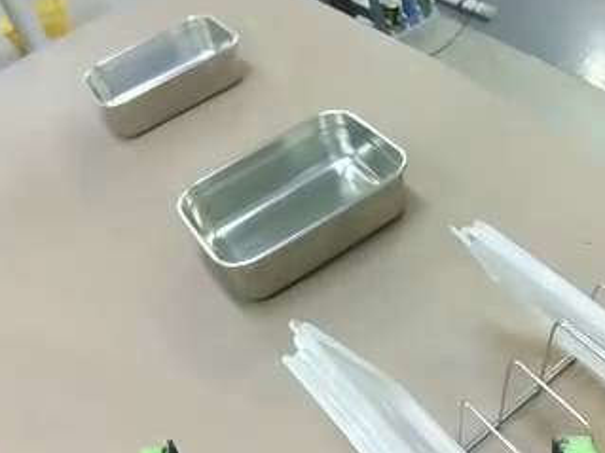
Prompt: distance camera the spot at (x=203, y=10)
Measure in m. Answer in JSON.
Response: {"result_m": 1.01}

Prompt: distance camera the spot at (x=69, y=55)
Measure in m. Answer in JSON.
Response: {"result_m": 1.02}

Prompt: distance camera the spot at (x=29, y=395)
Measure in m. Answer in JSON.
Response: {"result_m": 0.55}

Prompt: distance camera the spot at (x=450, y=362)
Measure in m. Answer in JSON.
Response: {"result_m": 0.48}

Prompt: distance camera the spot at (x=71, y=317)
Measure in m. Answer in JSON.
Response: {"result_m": 0.61}

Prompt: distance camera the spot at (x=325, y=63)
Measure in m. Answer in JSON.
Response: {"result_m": 0.81}

